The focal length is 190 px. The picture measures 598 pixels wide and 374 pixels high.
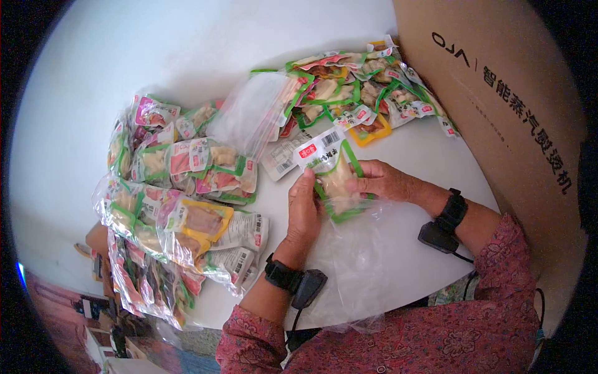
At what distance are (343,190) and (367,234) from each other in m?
0.083

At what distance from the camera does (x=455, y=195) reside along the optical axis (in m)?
0.226

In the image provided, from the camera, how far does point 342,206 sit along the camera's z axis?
0.965ft

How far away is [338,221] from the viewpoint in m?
0.308

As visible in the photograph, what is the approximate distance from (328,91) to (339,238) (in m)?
0.295

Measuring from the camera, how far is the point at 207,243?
0.291 meters

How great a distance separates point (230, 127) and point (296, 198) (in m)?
0.236

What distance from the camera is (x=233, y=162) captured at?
38.2cm

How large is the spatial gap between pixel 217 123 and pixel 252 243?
279 mm

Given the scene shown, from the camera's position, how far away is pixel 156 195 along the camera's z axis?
1.096 feet

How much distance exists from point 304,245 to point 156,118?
0.498 meters

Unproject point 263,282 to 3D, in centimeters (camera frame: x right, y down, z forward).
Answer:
(-6.1, 15.0, 27.1)

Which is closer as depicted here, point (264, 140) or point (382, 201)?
point (382, 201)

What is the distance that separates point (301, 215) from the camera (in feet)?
0.890

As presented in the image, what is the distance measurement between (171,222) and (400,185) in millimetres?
400

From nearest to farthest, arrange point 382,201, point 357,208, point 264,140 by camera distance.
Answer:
point 382,201 < point 357,208 < point 264,140

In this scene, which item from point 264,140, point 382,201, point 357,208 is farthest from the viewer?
point 264,140

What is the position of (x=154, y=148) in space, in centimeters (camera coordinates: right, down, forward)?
(-36.8, -9.5, 36.6)

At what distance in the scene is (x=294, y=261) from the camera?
0.904 feet

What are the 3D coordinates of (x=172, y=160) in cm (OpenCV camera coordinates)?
(-27.3, -5.5, 33.6)

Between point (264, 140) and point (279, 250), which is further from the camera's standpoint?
point (264, 140)

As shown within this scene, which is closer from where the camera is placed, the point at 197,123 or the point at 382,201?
the point at 382,201

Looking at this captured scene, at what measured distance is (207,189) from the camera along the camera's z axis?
36.3 cm
